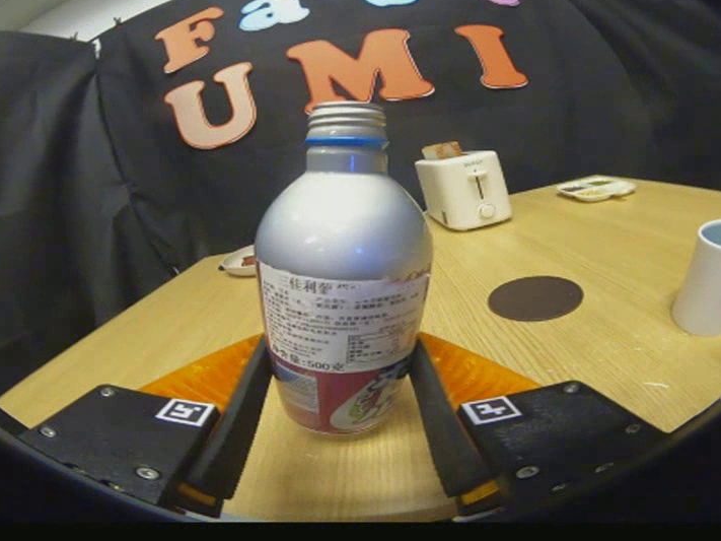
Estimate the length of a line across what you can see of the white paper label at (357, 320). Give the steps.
Physical span: about 5.6 cm
Opposite edges: (264, 314), (419, 324)
Apparent span = sqrt((419 - 264)^2 + (324 - 314)^2) = 155 px
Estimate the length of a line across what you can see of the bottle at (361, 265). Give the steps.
Physical span: about 5.8 cm
Opposite edges: (257, 277), (431, 257)
Apparent span = sqrt((431 - 257)^2 + (277 - 257)^2) = 175 px
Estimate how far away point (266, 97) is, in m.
0.901
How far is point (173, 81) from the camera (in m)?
0.915
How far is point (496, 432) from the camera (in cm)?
5.9
